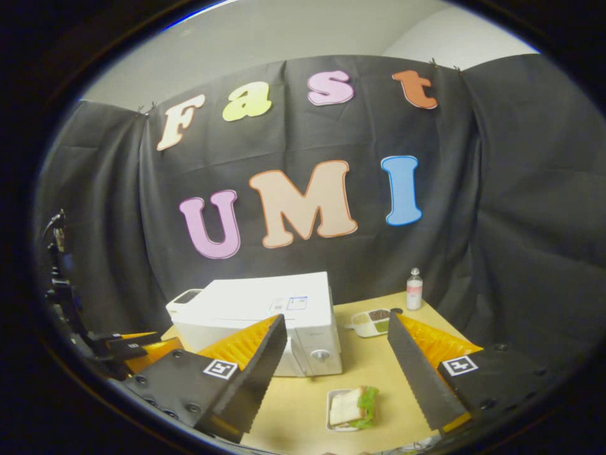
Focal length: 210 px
> how far away is the point at (x=264, y=203) from the camera in this shot
(in cm) Round it.
roughly 72 cm
> So how far is the point at (x=384, y=352) from the point at (x=212, y=322) in cm? Round it.
roughly 49 cm
> Compare the depth of the point at (x=402, y=188) and the point at (x=212, y=322). Which is farther?
the point at (x=402, y=188)
> Which is the closer of the two, the point at (x=237, y=125) or the point at (x=384, y=352)?
the point at (x=384, y=352)
